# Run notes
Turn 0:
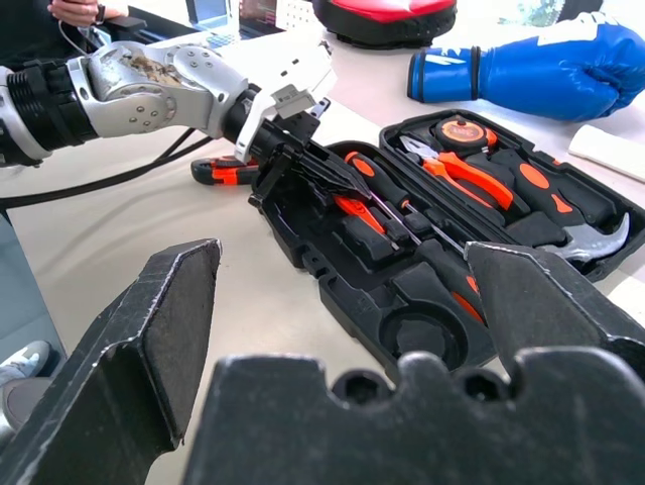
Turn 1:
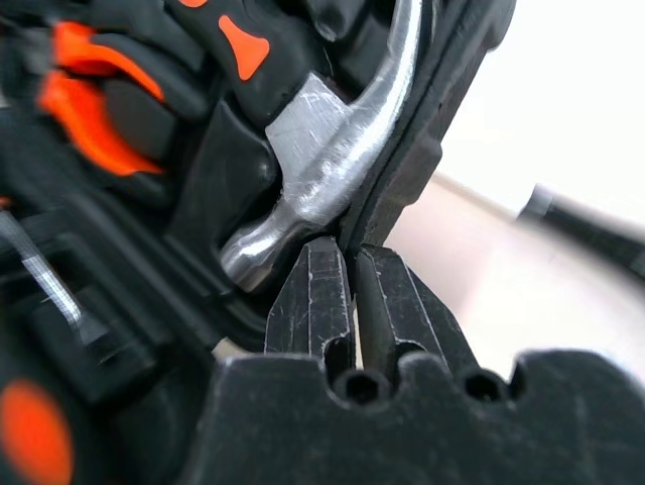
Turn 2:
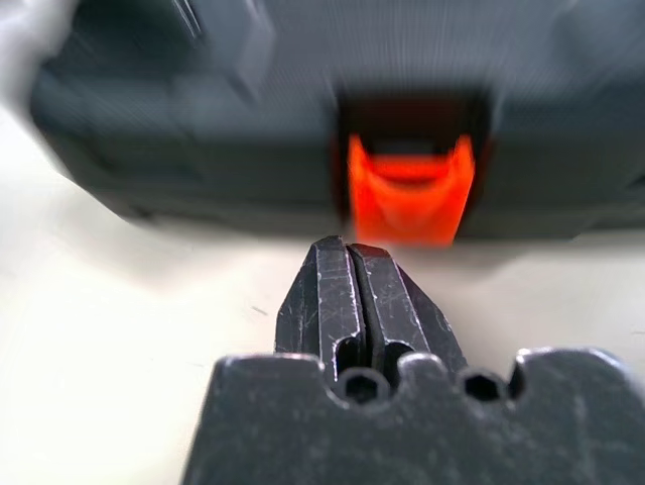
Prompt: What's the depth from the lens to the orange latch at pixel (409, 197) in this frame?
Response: In this image, the depth of the orange latch at pixel (409, 197) is roughly 87 mm.

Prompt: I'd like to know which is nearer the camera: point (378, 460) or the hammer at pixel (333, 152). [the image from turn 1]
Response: The nearer to the camera, of point (378, 460) and the hammer at pixel (333, 152), is point (378, 460).

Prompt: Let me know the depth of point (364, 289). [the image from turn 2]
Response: The distance between the camera and point (364, 289) comes out to 73 mm.

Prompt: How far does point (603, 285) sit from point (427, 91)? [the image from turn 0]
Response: distance from point (427, 91) to point (603, 285) is roughly 304 mm

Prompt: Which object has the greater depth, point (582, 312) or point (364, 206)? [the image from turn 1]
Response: Depth comparison of point (582, 312) and point (364, 206): the farther is point (582, 312).

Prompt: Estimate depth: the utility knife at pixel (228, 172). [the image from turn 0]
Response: The image puts the utility knife at pixel (228, 172) at a depth of 379 mm.

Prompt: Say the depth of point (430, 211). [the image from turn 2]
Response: In camera coordinates, point (430, 211) has a depth of 92 mm.

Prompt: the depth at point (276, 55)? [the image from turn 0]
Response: Point (276, 55) is at a depth of 625 mm.

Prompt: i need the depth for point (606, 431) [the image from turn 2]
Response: The distance from the camera to point (606, 431) is 44 mm.

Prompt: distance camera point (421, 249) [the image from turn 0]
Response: Seen from the camera, point (421, 249) lies at a depth of 298 mm.

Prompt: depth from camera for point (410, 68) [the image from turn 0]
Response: The distance from the camera to point (410, 68) is 501 mm.

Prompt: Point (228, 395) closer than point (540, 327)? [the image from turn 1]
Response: yes

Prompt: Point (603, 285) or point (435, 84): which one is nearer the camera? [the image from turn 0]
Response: For point (603, 285) versus point (435, 84), closer to the camera is point (603, 285).

